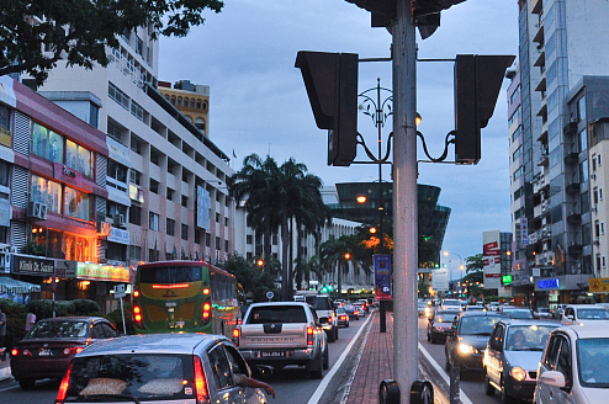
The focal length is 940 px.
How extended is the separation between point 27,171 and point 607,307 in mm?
32672

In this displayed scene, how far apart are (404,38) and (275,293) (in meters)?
75.3

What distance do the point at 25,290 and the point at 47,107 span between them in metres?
13.2

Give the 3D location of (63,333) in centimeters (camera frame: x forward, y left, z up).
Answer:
(2205, 528, -287)

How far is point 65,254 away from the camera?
2394 inches

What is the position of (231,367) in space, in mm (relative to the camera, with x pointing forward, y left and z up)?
(10814, 789, -1820)

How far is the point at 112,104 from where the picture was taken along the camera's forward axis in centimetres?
7134

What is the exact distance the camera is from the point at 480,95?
449cm

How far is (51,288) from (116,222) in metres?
14.8

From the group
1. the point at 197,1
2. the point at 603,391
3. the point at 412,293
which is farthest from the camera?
the point at 197,1

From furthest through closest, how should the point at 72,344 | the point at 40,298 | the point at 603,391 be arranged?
the point at 40,298
the point at 72,344
the point at 603,391

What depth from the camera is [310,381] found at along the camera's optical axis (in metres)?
23.1

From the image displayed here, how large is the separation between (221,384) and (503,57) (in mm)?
6370

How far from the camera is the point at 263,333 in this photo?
75.5 ft

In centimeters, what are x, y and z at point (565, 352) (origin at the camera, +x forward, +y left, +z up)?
(1061, -295, -171)

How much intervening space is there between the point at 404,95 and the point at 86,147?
2473 inches

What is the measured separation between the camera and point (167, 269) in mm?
31558

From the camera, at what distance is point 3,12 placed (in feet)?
83.2

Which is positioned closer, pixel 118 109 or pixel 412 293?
pixel 412 293

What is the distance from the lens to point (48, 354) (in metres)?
21.6

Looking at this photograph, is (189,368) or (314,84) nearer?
(314,84)

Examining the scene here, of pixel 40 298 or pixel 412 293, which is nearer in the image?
pixel 412 293

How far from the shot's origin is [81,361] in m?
9.60
